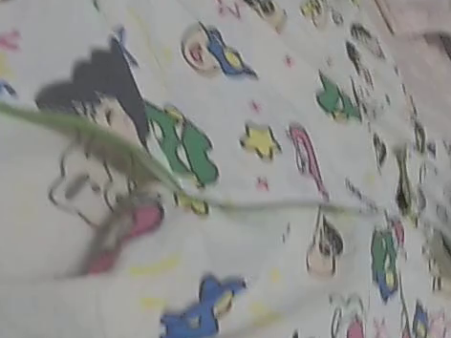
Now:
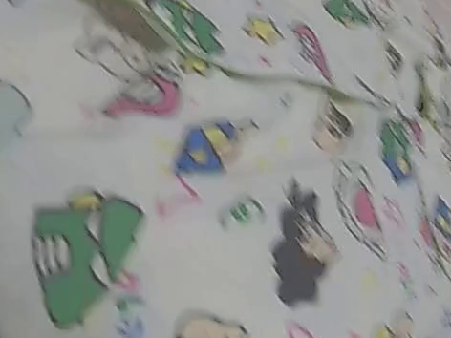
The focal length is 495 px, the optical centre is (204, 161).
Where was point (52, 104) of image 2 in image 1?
[16, 282]
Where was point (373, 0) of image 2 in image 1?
[360, 84]
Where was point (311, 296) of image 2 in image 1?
out of view
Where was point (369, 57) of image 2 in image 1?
[359, 157]
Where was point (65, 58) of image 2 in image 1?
[33, 210]
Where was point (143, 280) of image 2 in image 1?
out of view
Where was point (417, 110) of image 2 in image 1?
[398, 206]
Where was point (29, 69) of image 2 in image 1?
out of view
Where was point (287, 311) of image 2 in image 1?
out of view
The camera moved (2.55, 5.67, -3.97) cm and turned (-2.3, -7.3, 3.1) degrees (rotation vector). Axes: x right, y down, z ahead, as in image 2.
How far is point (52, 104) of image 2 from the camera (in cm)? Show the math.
In image 1: (16, 282)
Lens distortion: too large to triangulate
Depth ≈ 19.1 cm
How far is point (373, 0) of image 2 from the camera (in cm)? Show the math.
In image 1: (360, 84)
Lens distortion: too large to triangulate
Depth ≈ 43.1 cm
